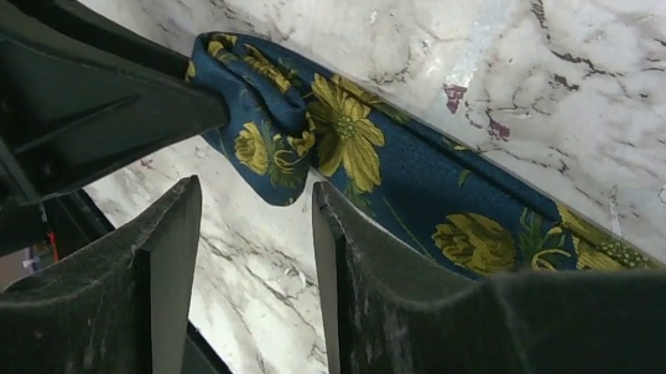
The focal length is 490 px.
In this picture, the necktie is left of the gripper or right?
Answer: right
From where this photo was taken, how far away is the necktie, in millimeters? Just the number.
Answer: 145
